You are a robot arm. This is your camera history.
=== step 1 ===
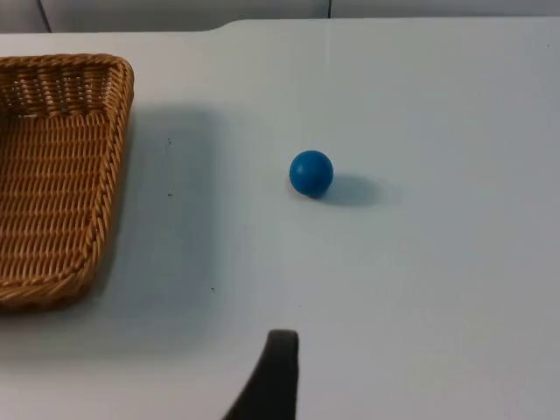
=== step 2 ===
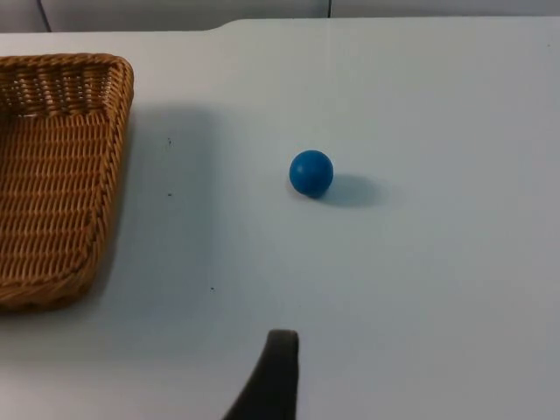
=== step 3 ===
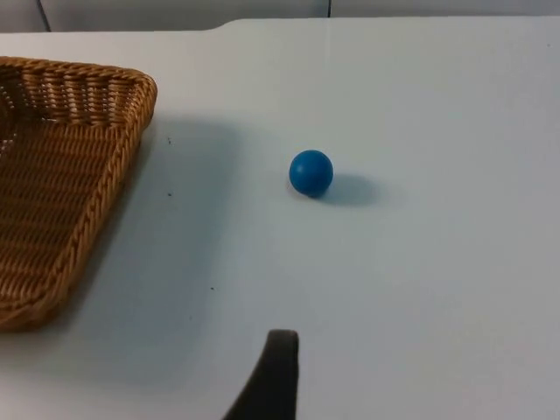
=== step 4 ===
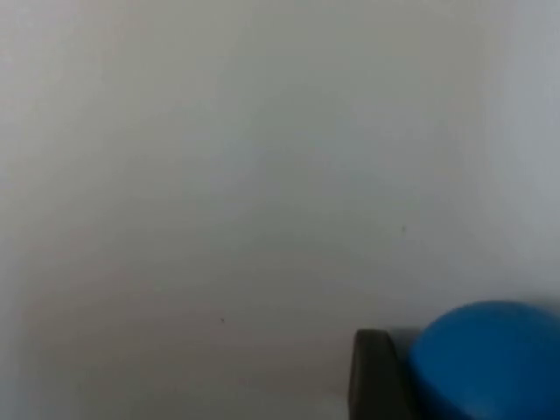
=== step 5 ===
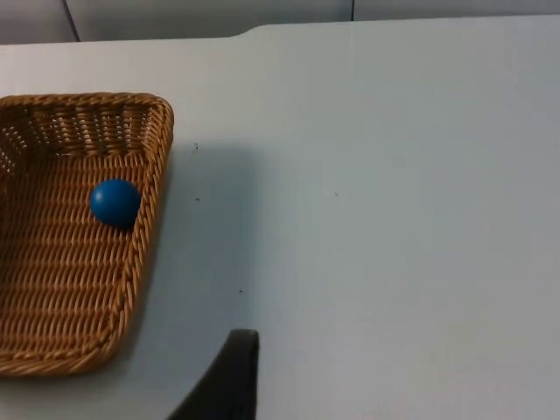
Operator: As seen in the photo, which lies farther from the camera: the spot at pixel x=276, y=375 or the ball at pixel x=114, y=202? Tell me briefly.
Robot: The ball at pixel x=114, y=202 is farther.
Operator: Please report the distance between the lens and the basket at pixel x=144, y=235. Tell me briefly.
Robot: Maybe 435mm.
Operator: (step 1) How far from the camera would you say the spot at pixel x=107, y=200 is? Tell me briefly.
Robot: The camera is 427mm from the spot at pixel x=107, y=200.
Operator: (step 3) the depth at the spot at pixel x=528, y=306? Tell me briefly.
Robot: 431mm or so.
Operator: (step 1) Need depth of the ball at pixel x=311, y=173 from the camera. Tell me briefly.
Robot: Depth: 475mm.
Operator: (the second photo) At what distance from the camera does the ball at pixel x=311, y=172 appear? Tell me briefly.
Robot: About 475mm from the camera.
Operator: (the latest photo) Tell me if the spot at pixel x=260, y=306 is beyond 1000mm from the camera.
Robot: no
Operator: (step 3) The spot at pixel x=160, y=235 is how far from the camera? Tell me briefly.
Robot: The spot at pixel x=160, y=235 sits about 469mm away.
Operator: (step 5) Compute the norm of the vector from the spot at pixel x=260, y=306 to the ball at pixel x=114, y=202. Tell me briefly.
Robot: Best guess: 159mm.
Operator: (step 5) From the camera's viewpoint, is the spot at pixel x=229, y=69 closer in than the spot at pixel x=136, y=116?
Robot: no
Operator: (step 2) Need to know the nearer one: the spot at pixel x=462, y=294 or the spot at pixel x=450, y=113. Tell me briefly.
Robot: The spot at pixel x=462, y=294 is nearer the lens.
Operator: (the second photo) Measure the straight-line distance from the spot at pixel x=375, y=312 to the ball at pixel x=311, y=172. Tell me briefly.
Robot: Somewhere around 137mm.
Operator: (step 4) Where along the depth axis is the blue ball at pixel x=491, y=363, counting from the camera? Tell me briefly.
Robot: I'd estimate 103mm.
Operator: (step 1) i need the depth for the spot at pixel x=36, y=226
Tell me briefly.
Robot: 463mm from the camera.
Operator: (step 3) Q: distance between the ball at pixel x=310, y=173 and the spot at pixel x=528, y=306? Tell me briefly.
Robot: I'd say 210mm.
